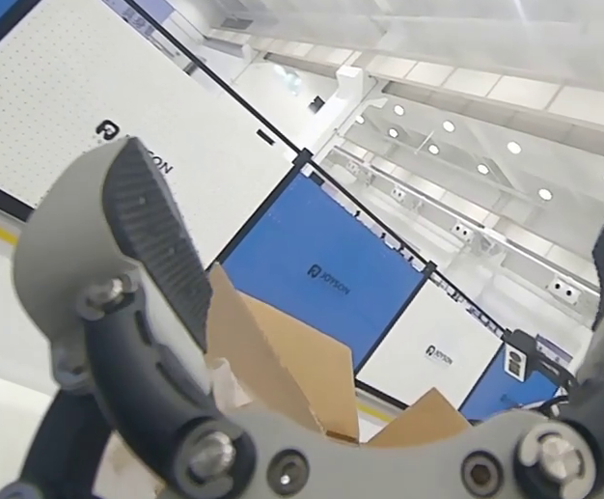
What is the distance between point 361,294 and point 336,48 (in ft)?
37.746

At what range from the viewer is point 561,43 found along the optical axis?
8076mm

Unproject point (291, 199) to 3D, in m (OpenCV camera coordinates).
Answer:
(-0.061, -0.298, 2.834)

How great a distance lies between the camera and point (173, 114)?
238.5 centimetres

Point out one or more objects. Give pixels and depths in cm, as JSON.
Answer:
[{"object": "box", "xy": [295, 352], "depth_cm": 61.7}]

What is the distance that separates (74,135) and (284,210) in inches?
45.60

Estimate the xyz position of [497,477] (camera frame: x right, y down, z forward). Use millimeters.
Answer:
(41, 48, 101)

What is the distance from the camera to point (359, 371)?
142.85 inches

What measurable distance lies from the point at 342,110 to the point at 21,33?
11.543 meters

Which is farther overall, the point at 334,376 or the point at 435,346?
the point at 435,346

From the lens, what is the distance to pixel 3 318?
6.008 ft

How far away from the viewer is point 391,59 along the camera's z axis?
1211.5 cm

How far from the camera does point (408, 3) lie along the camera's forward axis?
10.339 metres

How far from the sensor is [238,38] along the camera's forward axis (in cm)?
1328.3

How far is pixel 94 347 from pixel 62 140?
246.2 centimetres

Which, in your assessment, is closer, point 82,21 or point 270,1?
point 82,21

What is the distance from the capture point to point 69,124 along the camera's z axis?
225.0 centimetres

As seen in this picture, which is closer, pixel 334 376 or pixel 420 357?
pixel 334 376
